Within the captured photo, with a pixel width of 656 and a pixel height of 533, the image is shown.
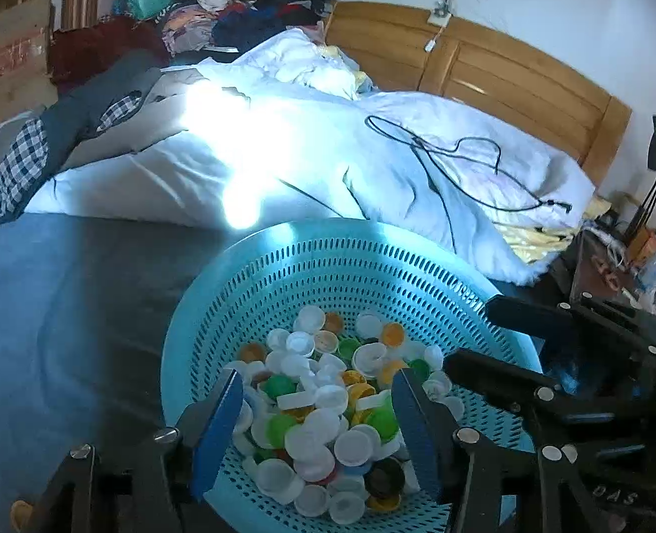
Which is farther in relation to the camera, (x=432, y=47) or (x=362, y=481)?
(x=432, y=47)

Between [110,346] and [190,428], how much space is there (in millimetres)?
307

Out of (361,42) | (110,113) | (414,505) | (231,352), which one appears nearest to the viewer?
(414,505)

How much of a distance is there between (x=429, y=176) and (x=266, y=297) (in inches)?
15.31

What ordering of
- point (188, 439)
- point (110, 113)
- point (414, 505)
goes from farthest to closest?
point (110, 113) > point (414, 505) > point (188, 439)

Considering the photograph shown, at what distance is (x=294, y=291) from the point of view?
365mm

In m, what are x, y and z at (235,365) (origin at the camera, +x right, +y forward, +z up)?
(-0.088, 0.272, -0.093)

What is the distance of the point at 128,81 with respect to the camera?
0.631 meters

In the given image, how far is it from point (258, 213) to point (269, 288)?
196 mm

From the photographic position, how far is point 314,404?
0.243 metres

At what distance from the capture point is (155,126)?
22.72 inches

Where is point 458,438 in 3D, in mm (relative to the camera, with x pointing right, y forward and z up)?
(39, 72, -49)

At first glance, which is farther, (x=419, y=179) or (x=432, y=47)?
(x=432, y=47)

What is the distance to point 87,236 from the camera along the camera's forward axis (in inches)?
16.20

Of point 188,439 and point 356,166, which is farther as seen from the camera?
point 356,166

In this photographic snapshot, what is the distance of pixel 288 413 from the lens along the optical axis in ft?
0.764

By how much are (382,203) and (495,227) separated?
245 mm

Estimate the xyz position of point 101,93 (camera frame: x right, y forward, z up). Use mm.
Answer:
(-601, 565, 499)

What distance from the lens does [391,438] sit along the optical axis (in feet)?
0.760

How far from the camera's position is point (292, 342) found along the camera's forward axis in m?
0.328

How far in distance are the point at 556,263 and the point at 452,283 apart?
0.480 metres

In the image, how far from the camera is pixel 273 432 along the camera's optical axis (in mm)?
216

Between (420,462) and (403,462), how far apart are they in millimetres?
209
